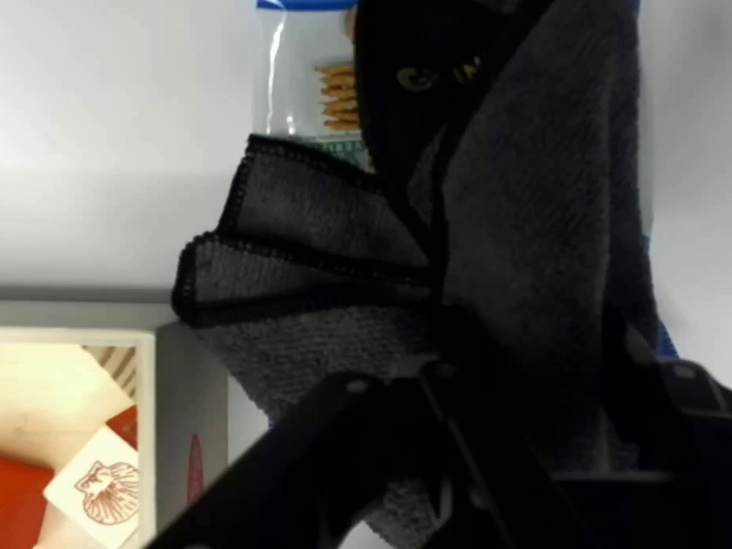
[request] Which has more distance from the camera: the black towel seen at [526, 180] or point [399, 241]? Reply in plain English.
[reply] The farther one is point [399, 241].
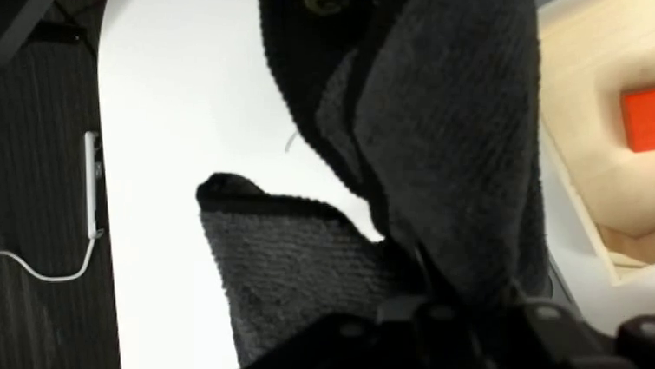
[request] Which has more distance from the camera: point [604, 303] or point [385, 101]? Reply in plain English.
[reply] The farther one is point [604, 303].
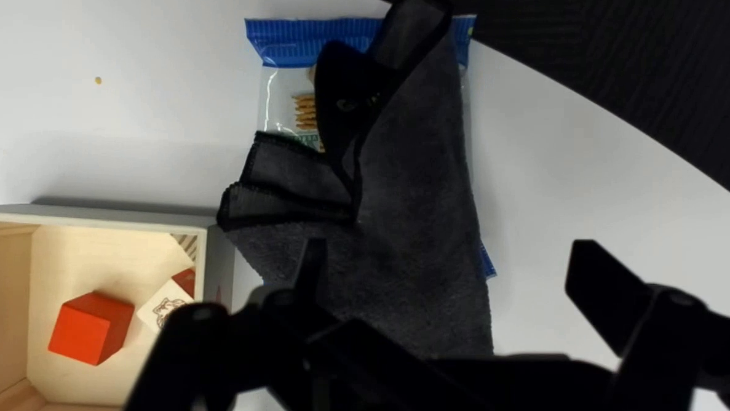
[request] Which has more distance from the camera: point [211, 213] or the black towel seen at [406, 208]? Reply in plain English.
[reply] The farther one is point [211, 213].
